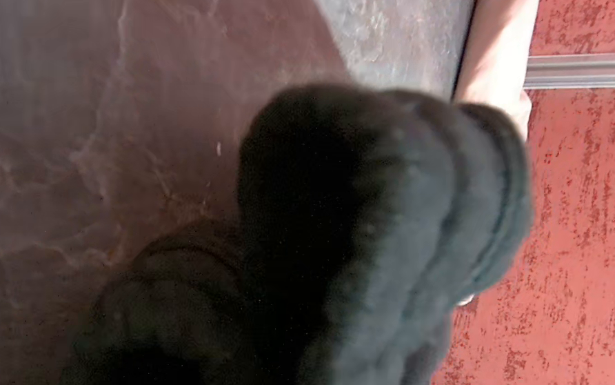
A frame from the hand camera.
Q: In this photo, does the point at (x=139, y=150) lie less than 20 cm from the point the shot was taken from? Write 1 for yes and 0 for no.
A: 1
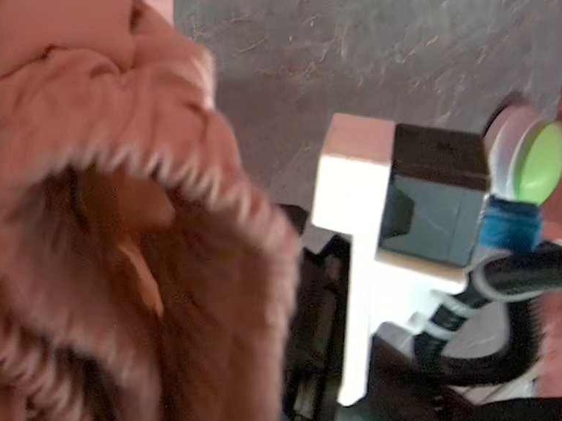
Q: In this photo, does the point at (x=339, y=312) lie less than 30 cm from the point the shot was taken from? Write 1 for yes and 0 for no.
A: 1
